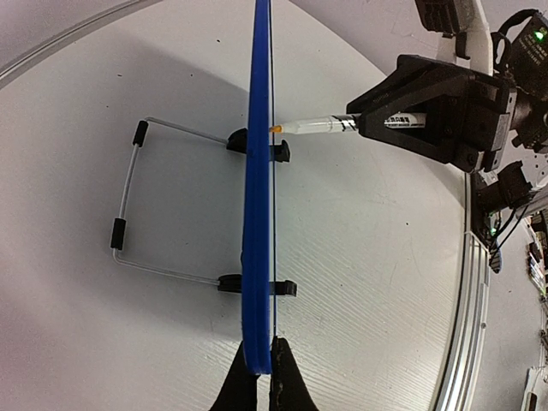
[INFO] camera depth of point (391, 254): 0.368 metres.
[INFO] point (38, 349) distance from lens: 0.166 metres.
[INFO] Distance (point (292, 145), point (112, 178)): 0.219 metres.
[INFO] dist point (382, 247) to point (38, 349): 0.401 metres.
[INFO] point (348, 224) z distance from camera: 0.355 metres.
